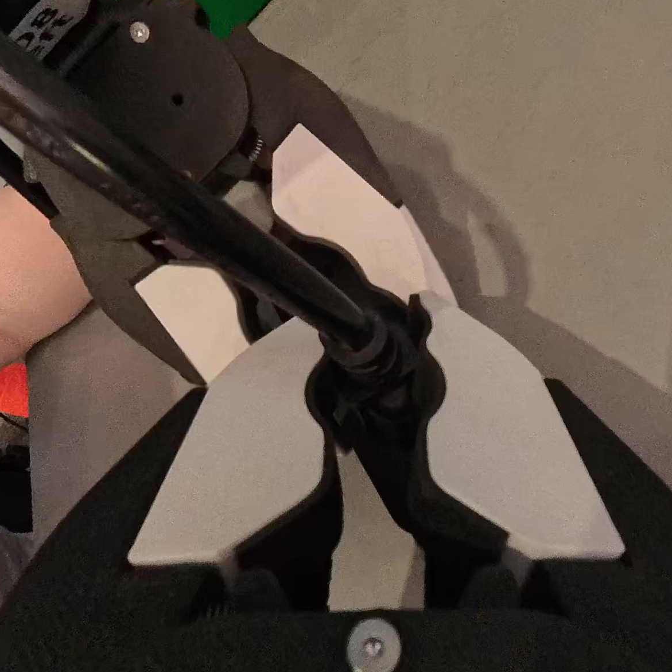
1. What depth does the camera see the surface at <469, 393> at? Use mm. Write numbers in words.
ninety millimetres
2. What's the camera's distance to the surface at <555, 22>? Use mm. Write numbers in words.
one hundred seventy-four millimetres
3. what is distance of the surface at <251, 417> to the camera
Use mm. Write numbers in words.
eighty-nine millimetres
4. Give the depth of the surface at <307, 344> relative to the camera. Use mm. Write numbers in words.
one hundred nine millimetres
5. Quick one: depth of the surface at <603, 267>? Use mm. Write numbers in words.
one hundred forty-five millimetres
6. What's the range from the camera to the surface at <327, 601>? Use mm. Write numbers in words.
one hundred eighty-eight millimetres
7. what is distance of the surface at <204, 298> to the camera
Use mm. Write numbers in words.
one hundred fifty-six millimetres
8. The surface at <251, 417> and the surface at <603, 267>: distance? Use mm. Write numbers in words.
one hundred twenty-five millimetres
